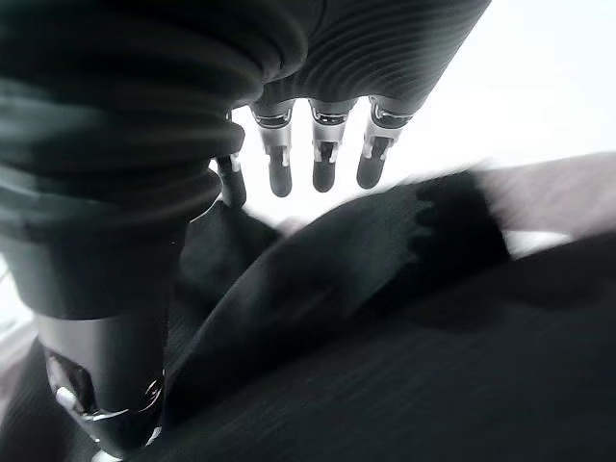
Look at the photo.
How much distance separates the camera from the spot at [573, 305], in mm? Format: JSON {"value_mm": 109}
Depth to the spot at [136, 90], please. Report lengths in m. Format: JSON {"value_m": 0.044}
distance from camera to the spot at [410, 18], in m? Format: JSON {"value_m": 0.064}
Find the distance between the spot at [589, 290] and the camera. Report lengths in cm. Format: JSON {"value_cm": 11.2}
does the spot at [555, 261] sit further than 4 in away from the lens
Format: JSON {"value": true}
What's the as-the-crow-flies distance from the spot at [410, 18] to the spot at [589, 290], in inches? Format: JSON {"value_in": 4.6}
